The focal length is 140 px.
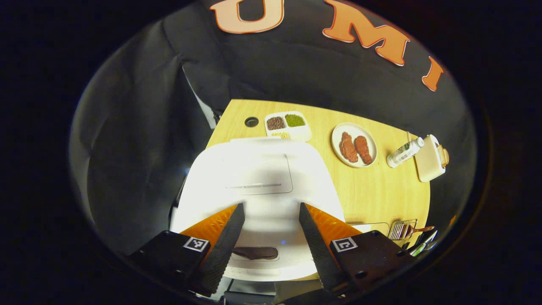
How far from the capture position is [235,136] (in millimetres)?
529

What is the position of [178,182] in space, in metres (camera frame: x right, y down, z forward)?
(-0.630, 0.219, 0.753)

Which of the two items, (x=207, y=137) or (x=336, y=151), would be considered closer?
(x=336, y=151)

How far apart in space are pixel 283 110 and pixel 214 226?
590 mm

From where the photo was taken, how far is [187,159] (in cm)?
84.4

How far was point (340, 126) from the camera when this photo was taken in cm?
50.4

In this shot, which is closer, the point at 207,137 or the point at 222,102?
the point at 222,102

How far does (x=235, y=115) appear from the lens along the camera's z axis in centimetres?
59.2

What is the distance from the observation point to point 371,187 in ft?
1.248

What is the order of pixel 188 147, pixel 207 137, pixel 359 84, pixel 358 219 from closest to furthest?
pixel 358 219, pixel 359 84, pixel 188 147, pixel 207 137

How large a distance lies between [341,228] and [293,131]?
1.505 ft

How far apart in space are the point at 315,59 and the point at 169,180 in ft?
3.446

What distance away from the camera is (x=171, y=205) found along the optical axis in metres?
0.664

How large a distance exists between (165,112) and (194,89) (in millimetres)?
291

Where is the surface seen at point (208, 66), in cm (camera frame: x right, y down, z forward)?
(-35.4, -56.6, 55.7)

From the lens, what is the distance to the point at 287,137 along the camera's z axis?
504 mm

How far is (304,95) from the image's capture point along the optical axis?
0.603 meters

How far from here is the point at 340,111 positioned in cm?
61.1

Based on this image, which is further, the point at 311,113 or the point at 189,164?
the point at 189,164

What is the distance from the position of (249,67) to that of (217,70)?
0.236 m

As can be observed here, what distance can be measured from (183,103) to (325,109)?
823mm

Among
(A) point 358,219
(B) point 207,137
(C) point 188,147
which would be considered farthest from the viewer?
(B) point 207,137

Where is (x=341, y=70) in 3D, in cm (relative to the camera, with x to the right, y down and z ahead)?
(29.5, -39.4, 40.1)
